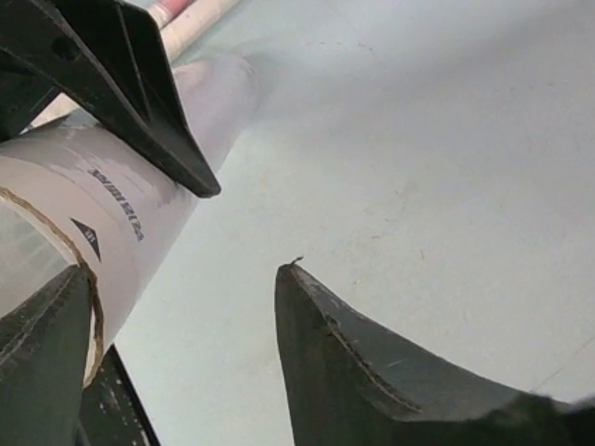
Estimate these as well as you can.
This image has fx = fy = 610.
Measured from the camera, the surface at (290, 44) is 21.6 inches away.
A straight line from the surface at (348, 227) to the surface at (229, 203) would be 3.8 inches long.
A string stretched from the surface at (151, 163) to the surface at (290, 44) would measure 14.4 inches.
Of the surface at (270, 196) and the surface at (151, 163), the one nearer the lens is the surface at (151, 163).
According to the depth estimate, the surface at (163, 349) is 18.1 inches from the camera.
